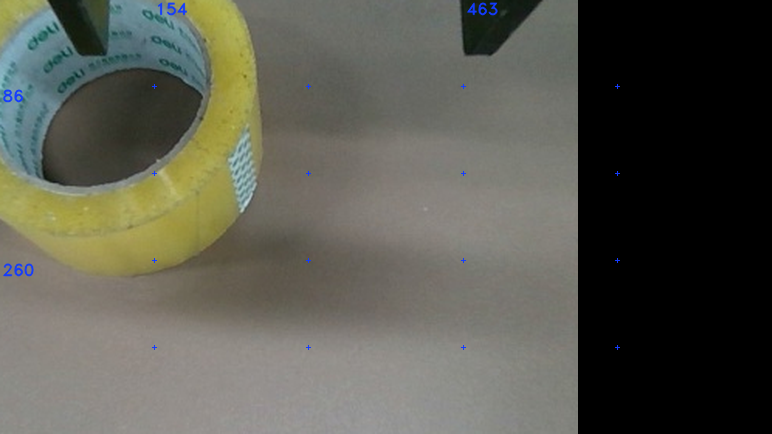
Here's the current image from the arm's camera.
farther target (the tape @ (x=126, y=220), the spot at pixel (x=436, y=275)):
spot at pixel (x=436, y=275)
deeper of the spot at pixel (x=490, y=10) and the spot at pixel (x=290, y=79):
spot at pixel (x=290, y=79)
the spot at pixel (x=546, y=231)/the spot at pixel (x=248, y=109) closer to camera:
spot at pixel (x=248, y=109)
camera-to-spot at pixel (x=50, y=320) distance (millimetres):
222
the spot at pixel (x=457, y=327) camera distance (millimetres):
220
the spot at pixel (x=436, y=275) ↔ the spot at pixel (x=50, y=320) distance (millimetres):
147
